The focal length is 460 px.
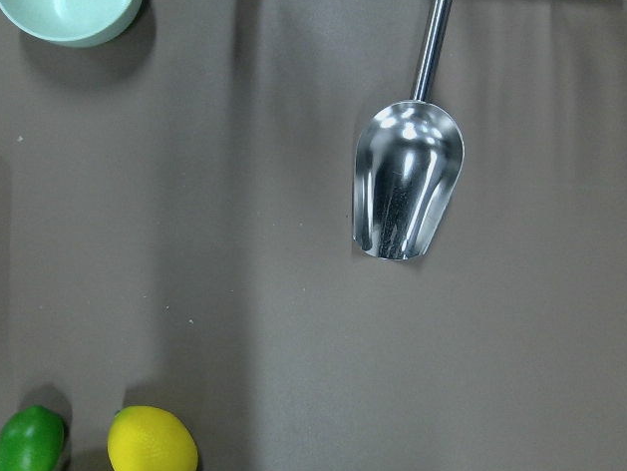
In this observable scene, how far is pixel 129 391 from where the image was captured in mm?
448

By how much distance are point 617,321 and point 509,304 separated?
0.353 ft

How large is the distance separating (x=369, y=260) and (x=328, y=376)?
0.119 metres

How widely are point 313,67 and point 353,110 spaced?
58 millimetres

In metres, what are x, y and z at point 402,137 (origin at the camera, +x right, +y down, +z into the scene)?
(0.081, -0.090, 0.419)

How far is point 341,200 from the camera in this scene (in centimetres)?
45.3

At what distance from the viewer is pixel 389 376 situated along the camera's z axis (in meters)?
0.449

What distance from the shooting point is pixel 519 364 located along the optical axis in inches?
17.70

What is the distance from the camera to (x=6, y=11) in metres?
0.400

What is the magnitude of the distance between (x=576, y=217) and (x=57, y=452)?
540mm

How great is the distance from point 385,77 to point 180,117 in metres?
0.206

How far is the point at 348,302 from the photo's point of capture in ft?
1.479

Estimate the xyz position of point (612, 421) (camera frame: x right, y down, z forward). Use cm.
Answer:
(29.2, 18.2, 44.9)

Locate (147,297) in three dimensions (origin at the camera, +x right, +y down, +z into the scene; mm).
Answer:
(-162, 61, 450)

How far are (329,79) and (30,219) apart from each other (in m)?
0.324

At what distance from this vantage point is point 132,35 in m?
0.456

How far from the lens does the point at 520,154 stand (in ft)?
1.490

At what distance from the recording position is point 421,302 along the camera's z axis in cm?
45.1
